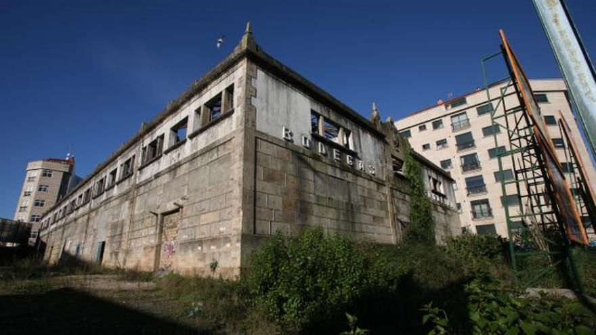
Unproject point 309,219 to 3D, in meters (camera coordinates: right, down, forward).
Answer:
(0.37, 1.64, 9.24)

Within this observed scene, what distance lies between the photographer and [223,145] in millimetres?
8938

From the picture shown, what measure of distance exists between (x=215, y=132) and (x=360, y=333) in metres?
8.03

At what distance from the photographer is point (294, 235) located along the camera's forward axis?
28.4ft

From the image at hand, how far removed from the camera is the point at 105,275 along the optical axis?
11180 mm

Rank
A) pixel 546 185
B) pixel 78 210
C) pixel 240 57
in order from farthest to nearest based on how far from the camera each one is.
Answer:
pixel 78 210 → pixel 240 57 → pixel 546 185

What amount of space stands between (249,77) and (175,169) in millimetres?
4583

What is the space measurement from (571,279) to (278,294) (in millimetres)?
8226

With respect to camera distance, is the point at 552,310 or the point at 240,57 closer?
the point at 552,310

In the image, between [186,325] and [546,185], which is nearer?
[186,325]

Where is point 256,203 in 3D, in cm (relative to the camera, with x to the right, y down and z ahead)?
(-113, 98, 799)

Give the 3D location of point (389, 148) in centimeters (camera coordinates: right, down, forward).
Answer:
(487, -101, 1558)

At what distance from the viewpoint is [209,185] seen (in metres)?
8.96

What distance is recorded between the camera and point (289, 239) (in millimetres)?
8023

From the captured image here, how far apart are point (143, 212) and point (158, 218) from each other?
190 centimetres

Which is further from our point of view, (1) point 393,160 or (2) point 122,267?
(1) point 393,160

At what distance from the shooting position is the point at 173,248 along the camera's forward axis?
9.99 m

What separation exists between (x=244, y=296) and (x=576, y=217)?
27.3 feet

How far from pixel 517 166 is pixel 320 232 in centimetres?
3629

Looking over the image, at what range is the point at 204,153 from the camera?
31.6ft

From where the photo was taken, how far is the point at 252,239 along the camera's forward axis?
7516 mm

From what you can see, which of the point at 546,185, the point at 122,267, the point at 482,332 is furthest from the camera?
the point at 122,267

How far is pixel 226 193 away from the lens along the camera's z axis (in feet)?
27.0
